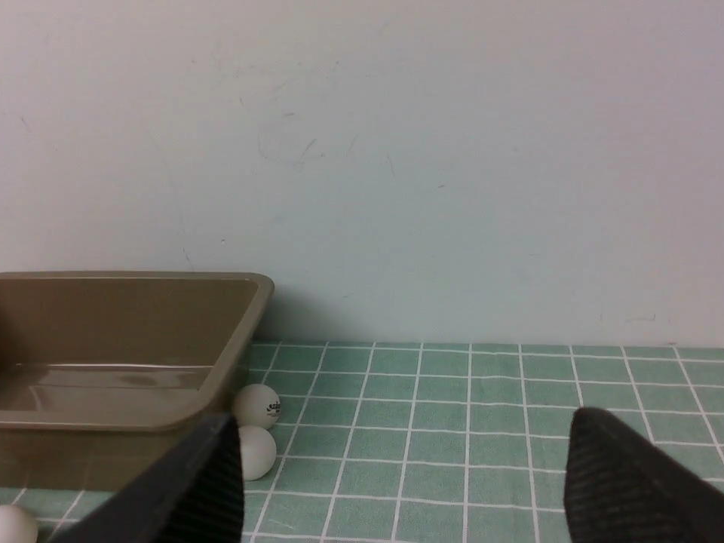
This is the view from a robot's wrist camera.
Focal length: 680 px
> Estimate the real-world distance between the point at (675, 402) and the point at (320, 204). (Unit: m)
0.345
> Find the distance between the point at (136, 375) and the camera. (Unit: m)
0.650
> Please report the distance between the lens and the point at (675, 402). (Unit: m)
0.551
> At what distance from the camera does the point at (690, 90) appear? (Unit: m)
0.531
